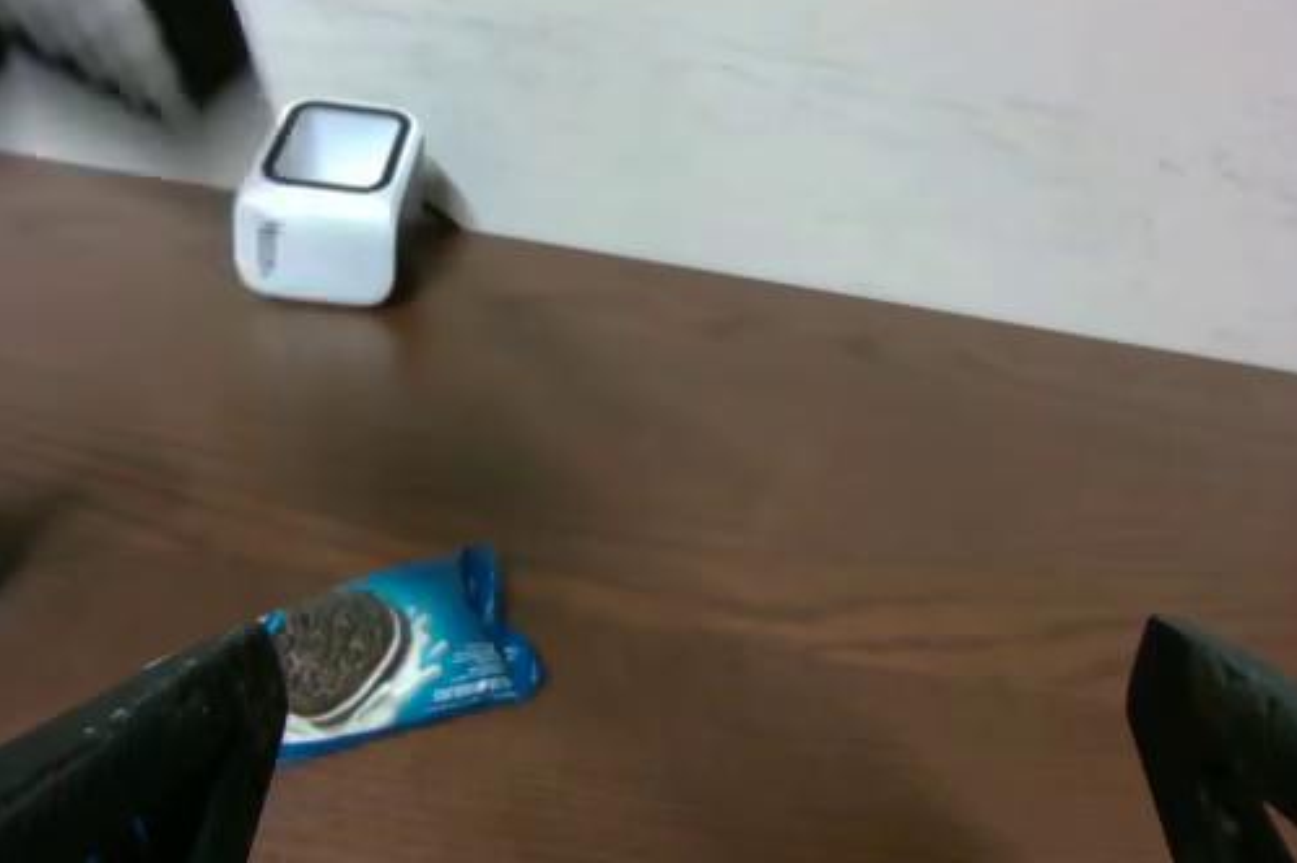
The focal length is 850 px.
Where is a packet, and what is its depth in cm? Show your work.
Position in the image: (404, 653)
Endpoints: (374, 576), (414, 724)
Apparent size = √((414 − 374)² + (724 − 576)²) = 153 px
Real size ≈ 4.7 cm
Distance from the camera = focal length × real size / apparent size = 850 × 4.7 / 153 = 26.1 cm
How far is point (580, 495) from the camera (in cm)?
37.7
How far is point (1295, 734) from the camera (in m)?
0.070
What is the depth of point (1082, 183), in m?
0.566
